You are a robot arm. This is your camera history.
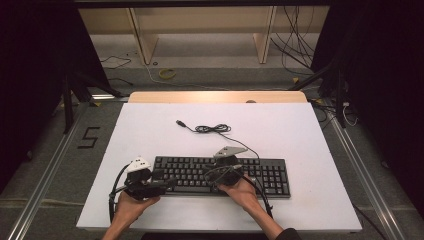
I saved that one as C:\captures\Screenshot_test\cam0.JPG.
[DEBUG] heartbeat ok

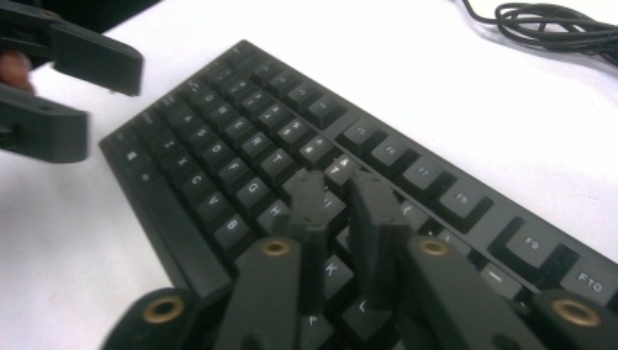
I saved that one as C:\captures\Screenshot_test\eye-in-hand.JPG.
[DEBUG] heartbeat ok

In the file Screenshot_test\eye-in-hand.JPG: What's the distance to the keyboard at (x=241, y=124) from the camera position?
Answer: Maybe 0.183 metres.
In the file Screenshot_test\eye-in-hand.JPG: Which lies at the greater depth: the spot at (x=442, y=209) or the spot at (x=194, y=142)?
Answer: The spot at (x=194, y=142) is deeper.
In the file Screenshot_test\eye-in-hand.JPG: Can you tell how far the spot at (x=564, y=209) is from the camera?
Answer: It's roughly 0.140 metres from the lens.
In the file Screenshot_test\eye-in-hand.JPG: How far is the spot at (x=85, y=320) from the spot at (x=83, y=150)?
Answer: I get 0.093 metres.
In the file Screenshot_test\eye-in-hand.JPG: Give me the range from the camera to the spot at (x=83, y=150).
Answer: Approximately 0.121 metres.
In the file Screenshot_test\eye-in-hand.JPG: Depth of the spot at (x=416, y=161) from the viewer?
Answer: Approximately 0.142 metres.
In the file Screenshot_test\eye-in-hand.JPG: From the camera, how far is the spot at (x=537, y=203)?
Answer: Close to 0.144 metres.
